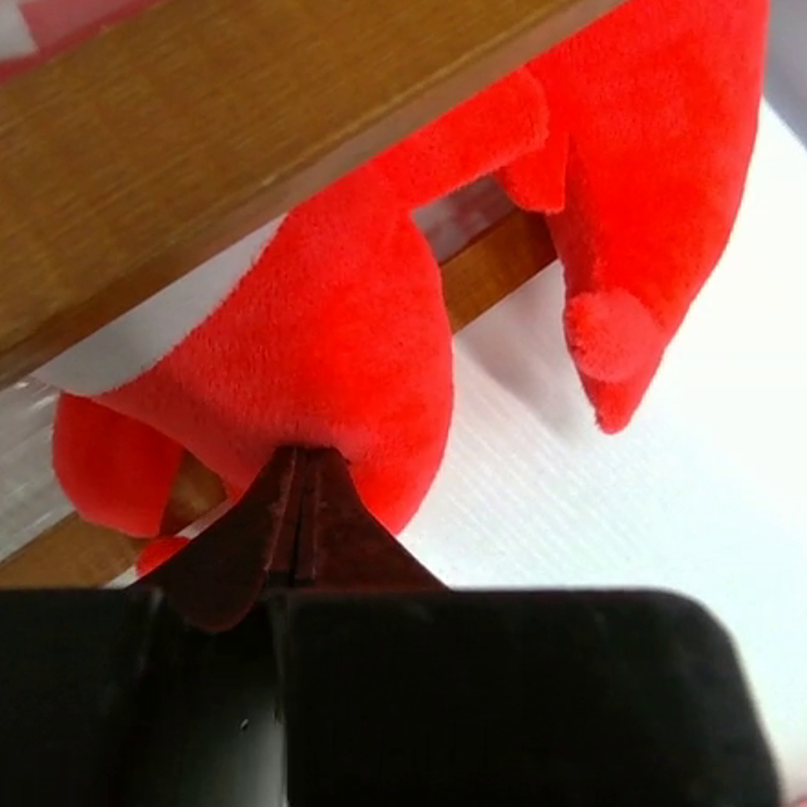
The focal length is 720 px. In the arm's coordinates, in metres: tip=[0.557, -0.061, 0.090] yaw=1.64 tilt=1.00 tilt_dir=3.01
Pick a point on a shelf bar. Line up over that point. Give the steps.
Shelf bar: pixel (112, 185)
Where the gripper would land: (250, 450)
Error right in the picture ≈ -0.038 m
Error up in the picture ≈ 0.026 m
Picture right, in the arm's axes = (cos(yaw), sin(yaw)) = (cos(1.64), sin(1.64)) = (-0.069, 0.998)
Picture up, in the arm's axes = (-sin(yaw), cos(yaw)) = (-0.998, -0.069)
Move = error right × picture right + error up × picture up = -0.038 × (-0.069, 0.998) + 0.026 × (-0.998, -0.069) = (-0.023, -0.040) m
Goal = tip + move = (0.557, -0.061) + (-0.023, -0.040) = (0.534, -0.101) m
Distance to move = √((-0.023)² + (-0.040)²) = 0.046 m
Lined up to begin with (within 0.02 m)? 0.046 ≥ 0.02, so no
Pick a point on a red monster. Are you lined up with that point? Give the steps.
Red monster: pixel (332, 332)
Where the gripper would land: (250, 450)
Error right in the picture ≈ -0.001 m
Error up in the picture ≈ 0.023 m
Picture right, in the arm's axes = (cos(yaw), sin(yaw)) = (cos(1.64), sin(1.64)) = (-0.069, 0.998)
Picture up, in the arm's axes = (-sin(yaw), cos(yaw)) = (-0.998, -0.069)
Move = error right × picture right + error up × picture up = -0.001 × (-0.069, 0.998) + 0.023 × (-0.998, -0.069) = (-0.023, -0.003) m
Goal = tip + move = (0.557, -0.061) + (-0.023, -0.003) = (0.534, -0.064) m
Distance to move = √((-0.023)² + (-0.003)²) = 0.023 m
Lined up (within 0.02 m)? 0.023 ≥ 0.02, so no
